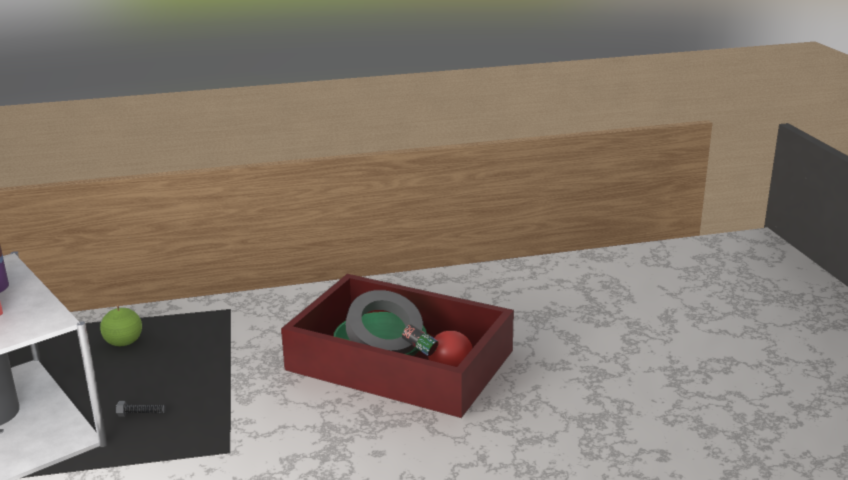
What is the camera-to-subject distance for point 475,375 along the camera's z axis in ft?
4.649

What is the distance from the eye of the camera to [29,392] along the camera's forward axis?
146.0cm

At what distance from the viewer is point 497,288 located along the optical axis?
1.749 meters

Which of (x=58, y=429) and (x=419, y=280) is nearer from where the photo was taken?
(x=58, y=429)

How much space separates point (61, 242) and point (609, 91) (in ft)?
14.059

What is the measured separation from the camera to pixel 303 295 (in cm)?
173.6

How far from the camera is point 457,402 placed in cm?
138.7

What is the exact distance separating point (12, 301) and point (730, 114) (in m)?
4.619

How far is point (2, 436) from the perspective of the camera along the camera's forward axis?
1.362 meters

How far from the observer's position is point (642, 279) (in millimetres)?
1772

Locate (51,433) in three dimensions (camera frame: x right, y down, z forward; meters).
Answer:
(-0.520, 0.270, 1.367)

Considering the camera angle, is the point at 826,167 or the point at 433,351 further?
the point at 826,167

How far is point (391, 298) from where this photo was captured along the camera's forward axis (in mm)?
1528

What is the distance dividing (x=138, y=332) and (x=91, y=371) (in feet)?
0.926

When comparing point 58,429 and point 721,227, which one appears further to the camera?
point 721,227

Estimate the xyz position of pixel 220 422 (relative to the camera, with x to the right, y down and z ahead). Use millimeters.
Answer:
(-290, 260, 1395)

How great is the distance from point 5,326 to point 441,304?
25.36 inches
